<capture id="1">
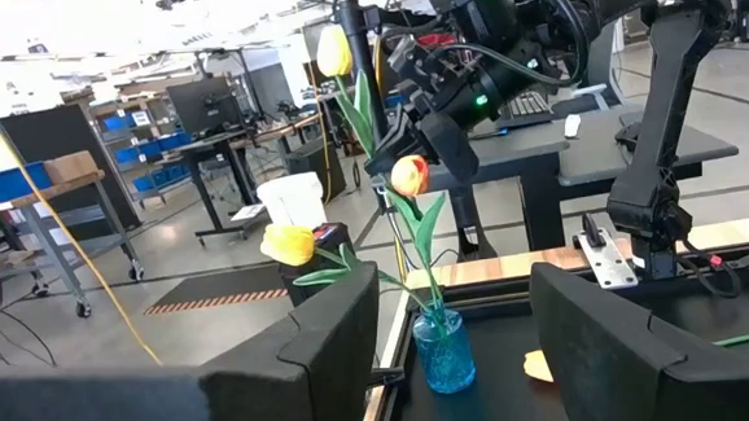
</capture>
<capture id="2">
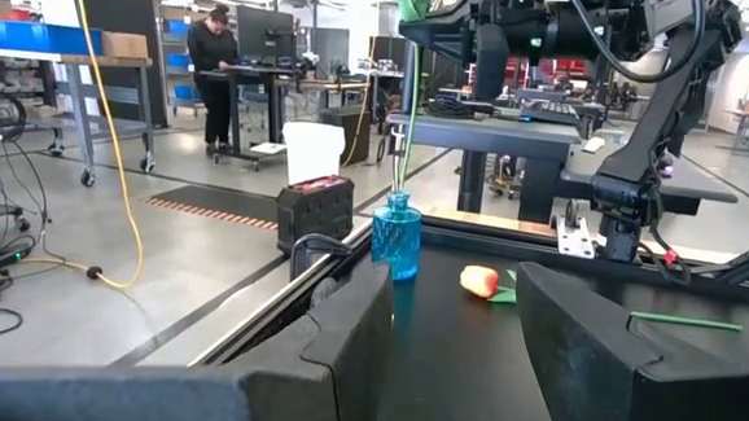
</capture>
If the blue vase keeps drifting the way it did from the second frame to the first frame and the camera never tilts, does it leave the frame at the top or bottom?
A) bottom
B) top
A

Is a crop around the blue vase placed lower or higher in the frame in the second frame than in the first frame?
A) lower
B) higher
B

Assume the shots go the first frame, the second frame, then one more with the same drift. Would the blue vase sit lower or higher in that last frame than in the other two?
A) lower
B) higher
B

